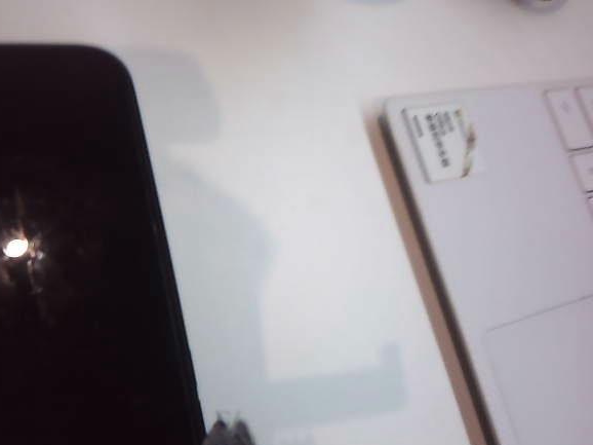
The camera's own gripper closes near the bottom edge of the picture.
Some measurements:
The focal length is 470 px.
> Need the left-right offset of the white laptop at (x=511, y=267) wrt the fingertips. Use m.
right by 0.097 m
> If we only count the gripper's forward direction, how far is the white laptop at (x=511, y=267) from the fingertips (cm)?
about 8.5 cm
